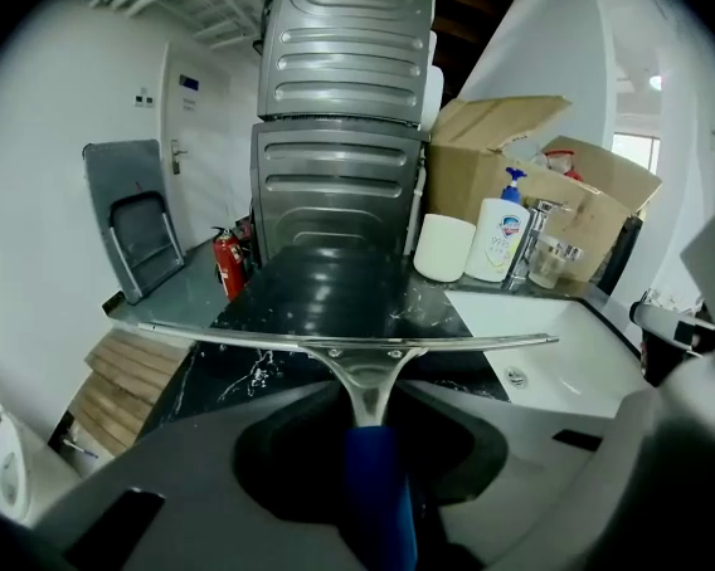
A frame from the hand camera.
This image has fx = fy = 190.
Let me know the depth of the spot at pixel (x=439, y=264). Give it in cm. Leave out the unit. 28.5
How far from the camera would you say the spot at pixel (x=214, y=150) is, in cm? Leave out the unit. 170.9
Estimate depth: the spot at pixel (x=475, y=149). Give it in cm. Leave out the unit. 33.5
